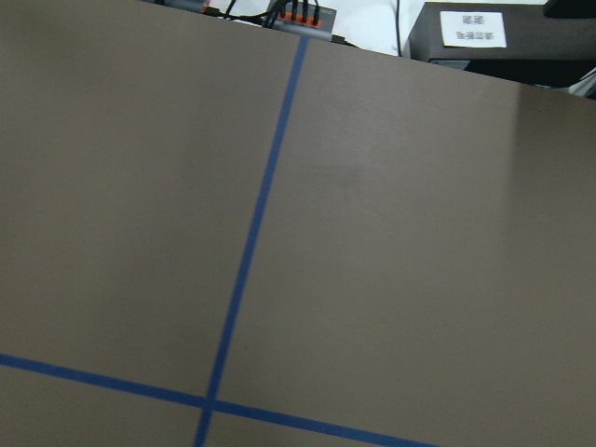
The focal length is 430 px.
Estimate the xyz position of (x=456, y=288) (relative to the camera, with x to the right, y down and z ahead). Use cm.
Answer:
(16.0, 6.7, 43.8)

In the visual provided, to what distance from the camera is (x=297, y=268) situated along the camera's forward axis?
0.433 meters

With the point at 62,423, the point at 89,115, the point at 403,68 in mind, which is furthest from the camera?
the point at 403,68

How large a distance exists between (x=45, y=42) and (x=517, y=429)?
0.631 metres

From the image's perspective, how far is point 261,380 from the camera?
41.0cm

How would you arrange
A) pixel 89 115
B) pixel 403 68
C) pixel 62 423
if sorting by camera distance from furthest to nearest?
pixel 403 68 > pixel 89 115 > pixel 62 423

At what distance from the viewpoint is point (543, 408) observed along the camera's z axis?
41.9cm

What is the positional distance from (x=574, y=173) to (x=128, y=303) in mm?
488

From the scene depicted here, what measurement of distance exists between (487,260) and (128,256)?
36.4cm

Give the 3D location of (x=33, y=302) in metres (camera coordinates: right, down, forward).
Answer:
(-0.256, 0.077, 0.413)

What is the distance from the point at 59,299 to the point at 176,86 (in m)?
0.248

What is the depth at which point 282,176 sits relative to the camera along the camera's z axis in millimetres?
452

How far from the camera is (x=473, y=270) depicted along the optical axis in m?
0.443

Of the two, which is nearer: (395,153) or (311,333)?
(311,333)

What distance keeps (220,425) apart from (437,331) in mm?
227

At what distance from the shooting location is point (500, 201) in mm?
459

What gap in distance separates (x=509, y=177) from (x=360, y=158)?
163 millimetres

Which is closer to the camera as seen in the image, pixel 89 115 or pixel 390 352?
pixel 390 352

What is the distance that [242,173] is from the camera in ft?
1.477

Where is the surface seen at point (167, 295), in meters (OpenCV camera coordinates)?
(-0.129, 0.072, 0.421)

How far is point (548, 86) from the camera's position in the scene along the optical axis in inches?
23.27

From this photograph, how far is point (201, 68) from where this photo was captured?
47.1 centimetres

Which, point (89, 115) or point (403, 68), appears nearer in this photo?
point (89, 115)
